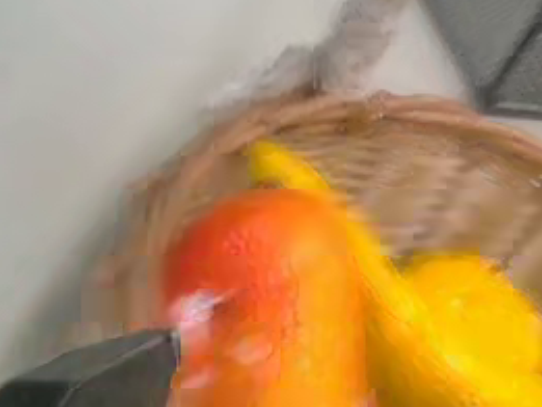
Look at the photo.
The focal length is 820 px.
Input: Camera distance of the spot at pixel (316, 225)? Report lengths in cm. Digits only.
Output: 21.6
Input: Not the pixel distance, the real one: how far is the spot at pixel (437, 123) from the spot at pixel (501, 283)? Report lengths in cm. Digits only.
Output: 7.0
Input: Give the depth of the spot at pixel (403, 354) relative to the camera. Report lengths in cm. Digits only.
Output: 25.6
Input: Work out how far the spot at pixel (370, 104) is from the camera's viewpoint. Report lengths in cm. Digits only.
Output: 25.9
Input: How far does the spot at pixel (437, 123) lie from the point of view of this shot? Report lengths in cm. Digits only.
Output: 27.8
Input: What is the distance between the camera and the spot at pixel (300, 84)? Report lengths in cm. Digits only.
Output: 25.5
